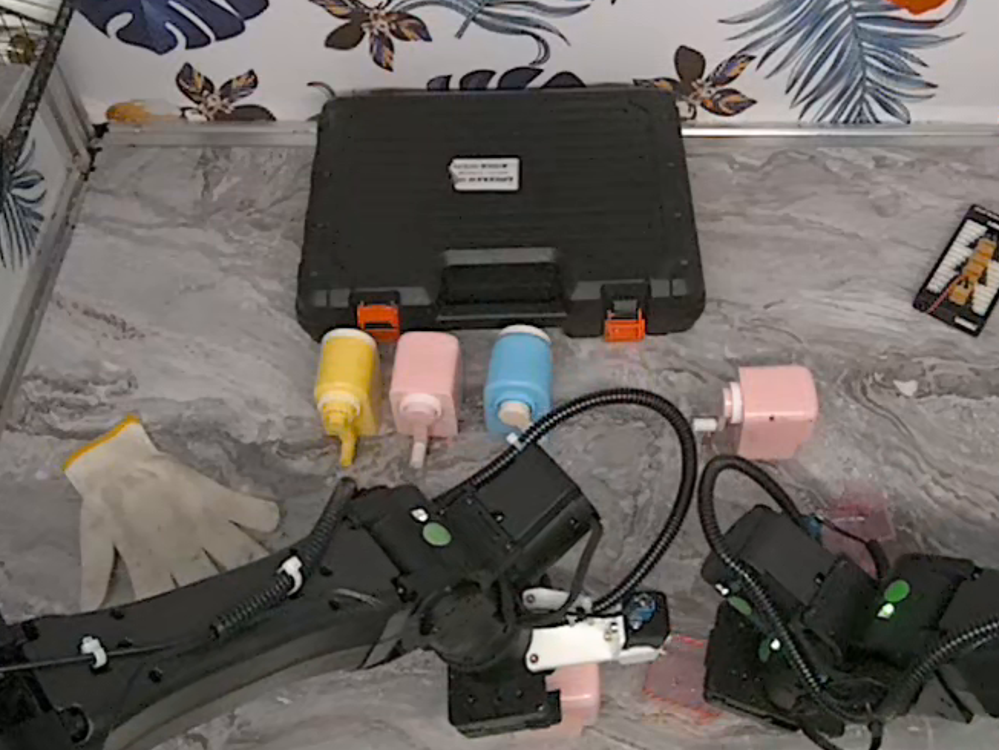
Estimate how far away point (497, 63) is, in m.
1.22
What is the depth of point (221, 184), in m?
1.20
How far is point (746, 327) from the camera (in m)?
1.09
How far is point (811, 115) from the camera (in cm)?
127.8
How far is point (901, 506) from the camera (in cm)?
97.1
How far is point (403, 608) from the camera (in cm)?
56.7
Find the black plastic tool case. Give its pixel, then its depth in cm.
(449, 198), 108.8 cm
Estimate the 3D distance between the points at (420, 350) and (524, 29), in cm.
38.8
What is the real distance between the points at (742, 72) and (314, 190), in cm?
46.8
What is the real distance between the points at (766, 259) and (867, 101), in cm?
25.9
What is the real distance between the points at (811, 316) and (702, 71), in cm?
30.0
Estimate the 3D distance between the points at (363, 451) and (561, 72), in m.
0.47
